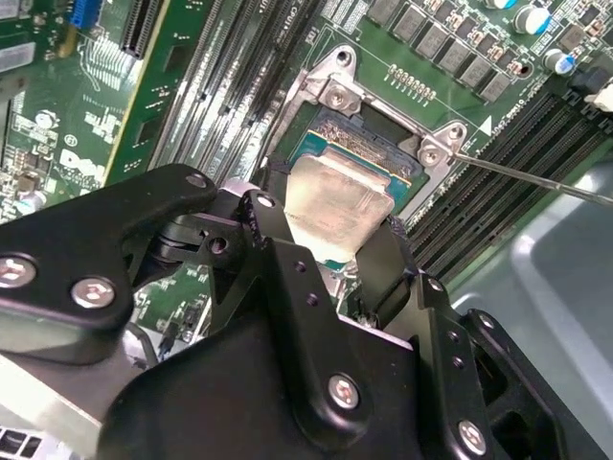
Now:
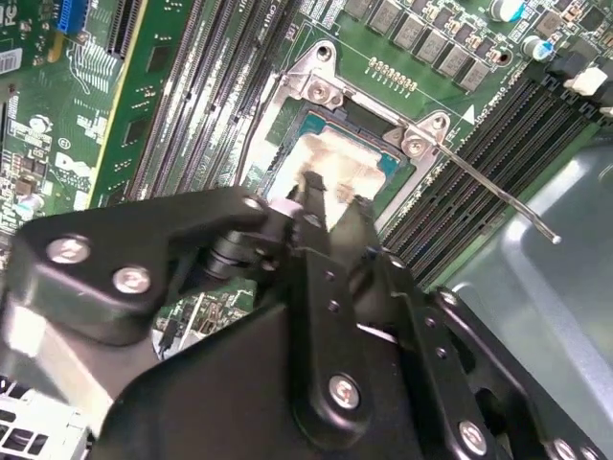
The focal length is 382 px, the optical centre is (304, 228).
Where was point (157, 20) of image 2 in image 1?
[178, 19]
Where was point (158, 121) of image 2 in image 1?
[170, 121]
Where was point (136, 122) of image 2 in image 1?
[149, 122]
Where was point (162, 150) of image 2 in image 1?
[172, 151]
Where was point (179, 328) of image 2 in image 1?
[180, 331]
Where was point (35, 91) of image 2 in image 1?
[44, 86]
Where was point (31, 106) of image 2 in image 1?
[38, 101]
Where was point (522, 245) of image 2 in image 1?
[532, 258]
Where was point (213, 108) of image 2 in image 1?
[227, 110]
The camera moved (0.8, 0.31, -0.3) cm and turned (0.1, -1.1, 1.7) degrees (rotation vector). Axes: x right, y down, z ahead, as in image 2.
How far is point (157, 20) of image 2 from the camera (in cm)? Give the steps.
Same point in image 1: (178, 19)
Lens distortion: small
Without the rotation = (178, 19) rotated by (-0.1, 1.1, -1.7) degrees = (180, 25)
Disparity in x = 180 - 157 = 23 px
Pixels from centre = 180 - 304 = -124 px
Depth = (focal length * move right - pixels from centre * move ahead) / disparity = (382 * 0.8 - (-124) * (-0.3)) / 23 = (305.6 - 37.2) / 23 = 268.4 / 23 = 11.7 cm
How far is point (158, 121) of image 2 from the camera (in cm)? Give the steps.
Same point in image 1: (170, 121)
Lens distortion: small
Without the rotation = (170, 121) rotated by (-0.1, 1.1, -1.7) degrees = (175, 126)
Disparity in x = 175 - 158 = 17 px
Pixels from centre = 175 - 304 = -129 px
Depth = (focal length * move right - pixels from centre * move ahead) / disparity = (382 * 0.8 - (-129) * (-0.3)) / 17 = (305.6 - 38.7) / 17 = 266.9 / 17 = 15.7 cm
